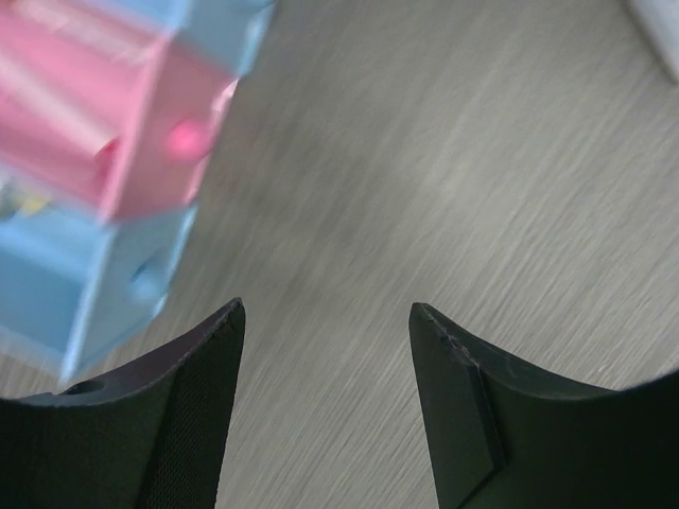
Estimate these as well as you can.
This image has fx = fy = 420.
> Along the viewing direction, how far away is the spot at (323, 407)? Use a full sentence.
From the lens, the spot at (323, 407) is about 25.4 centimeters away.
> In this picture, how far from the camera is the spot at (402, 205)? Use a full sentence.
The distance from the camera to the spot at (402, 205) is 22.4 centimeters.
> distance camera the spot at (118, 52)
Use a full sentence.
Looking through the camera, the spot at (118, 52) is about 21.2 centimeters away.
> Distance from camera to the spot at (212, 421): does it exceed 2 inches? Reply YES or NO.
YES
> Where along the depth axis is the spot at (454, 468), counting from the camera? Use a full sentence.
The estimated depth of the spot at (454, 468) from the camera is 9.8 centimeters.
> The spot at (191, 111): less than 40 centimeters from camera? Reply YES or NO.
YES
